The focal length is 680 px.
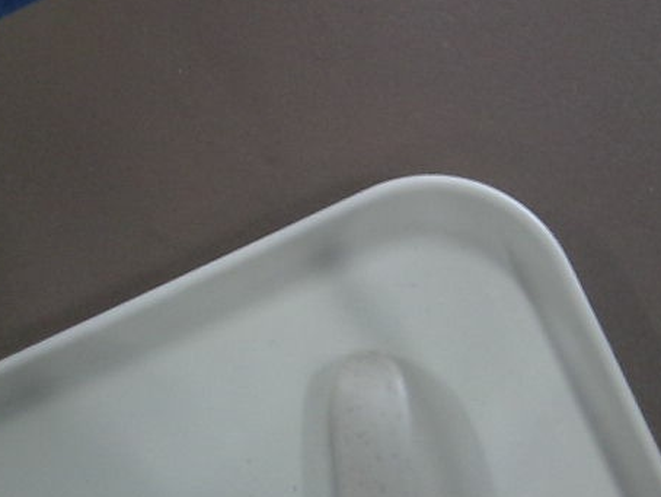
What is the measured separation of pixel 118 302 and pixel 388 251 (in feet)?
0.218

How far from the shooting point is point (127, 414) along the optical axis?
0.161 metres

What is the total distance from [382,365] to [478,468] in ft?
0.110

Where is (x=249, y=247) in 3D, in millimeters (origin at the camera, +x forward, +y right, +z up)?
(155, -18, 0)

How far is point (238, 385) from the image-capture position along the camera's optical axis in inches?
6.34

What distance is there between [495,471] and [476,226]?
2.27 inches

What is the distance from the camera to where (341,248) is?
0.527 ft

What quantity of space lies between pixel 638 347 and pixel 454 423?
48 mm

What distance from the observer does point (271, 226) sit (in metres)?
0.166

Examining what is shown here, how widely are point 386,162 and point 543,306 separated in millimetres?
51

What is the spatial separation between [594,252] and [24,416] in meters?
0.142

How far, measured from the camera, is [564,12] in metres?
0.167

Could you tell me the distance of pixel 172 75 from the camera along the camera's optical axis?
0.558 feet

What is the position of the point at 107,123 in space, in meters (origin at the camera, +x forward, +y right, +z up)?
(0.170, -0.055, 0.031)

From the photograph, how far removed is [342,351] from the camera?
0.161 m

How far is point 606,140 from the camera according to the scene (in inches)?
6.44

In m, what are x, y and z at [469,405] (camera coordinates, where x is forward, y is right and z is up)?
(0.158, 0.033, -0.037)

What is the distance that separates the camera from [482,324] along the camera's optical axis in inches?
6.28
